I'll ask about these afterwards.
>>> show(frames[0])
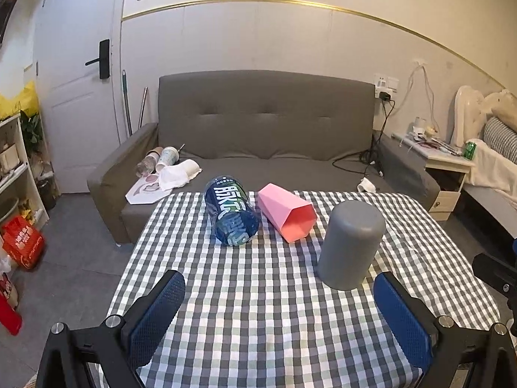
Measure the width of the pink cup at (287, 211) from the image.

Around 5.9 cm

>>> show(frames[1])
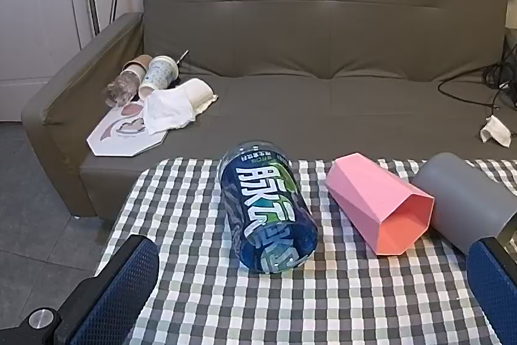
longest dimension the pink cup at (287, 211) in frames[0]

Around 10.9 cm

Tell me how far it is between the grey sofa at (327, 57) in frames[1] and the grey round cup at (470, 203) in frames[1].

Around 86.0 cm

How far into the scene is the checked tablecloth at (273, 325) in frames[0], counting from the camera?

Around 23.5 cm

